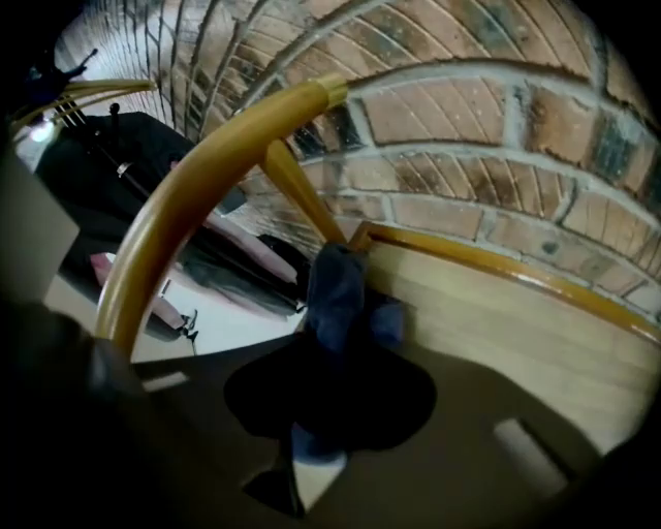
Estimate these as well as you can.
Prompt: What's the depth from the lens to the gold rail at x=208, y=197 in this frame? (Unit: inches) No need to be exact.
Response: Roughly 2 in from the viewpoint.

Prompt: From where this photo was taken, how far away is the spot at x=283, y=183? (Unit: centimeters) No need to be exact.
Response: It's about 9 cm away.

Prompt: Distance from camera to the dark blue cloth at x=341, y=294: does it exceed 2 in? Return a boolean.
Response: True

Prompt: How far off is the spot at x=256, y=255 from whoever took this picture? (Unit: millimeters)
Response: I'd estimate 553 mm.

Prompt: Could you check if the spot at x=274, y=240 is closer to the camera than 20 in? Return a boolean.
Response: False

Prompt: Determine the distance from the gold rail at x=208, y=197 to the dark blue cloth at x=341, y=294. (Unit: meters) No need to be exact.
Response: roughly 0.09 m

